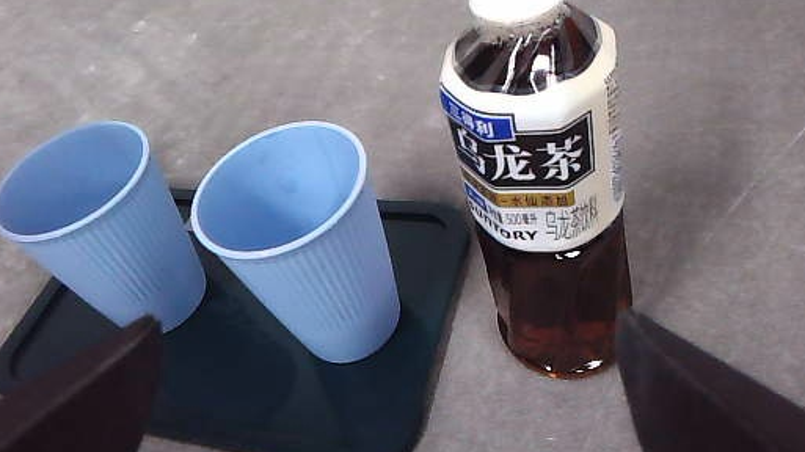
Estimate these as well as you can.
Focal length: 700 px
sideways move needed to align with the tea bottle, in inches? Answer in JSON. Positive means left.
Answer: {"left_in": -1.9}
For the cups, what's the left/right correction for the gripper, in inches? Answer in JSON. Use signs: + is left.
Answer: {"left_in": 5.4}
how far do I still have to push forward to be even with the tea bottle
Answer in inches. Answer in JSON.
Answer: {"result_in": 4.6}
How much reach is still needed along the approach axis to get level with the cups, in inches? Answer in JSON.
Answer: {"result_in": 8.0}
